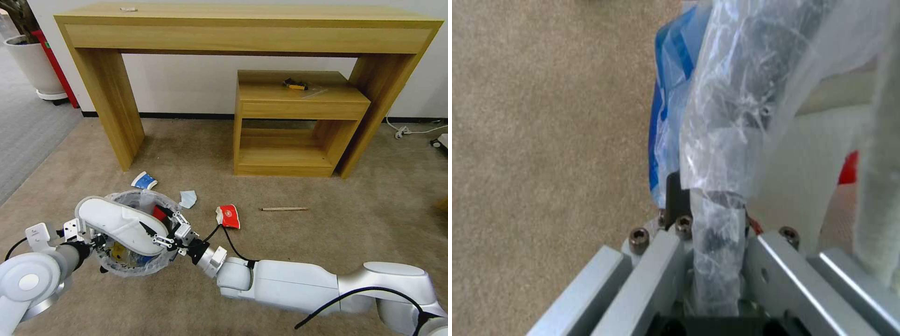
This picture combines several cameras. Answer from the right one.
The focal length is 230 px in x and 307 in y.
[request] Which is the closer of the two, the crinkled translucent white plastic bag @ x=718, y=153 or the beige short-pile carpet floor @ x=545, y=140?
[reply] the crinkled translucent white plastic bag
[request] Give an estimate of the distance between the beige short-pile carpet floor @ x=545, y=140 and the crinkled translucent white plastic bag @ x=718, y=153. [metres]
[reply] 0.359 metres
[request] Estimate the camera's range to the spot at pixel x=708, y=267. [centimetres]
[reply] 9.2 centimetres
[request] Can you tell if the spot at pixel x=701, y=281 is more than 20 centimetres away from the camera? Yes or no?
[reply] no
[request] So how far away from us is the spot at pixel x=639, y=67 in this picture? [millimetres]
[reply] 436 millimetres
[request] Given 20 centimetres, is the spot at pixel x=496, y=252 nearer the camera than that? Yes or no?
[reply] no
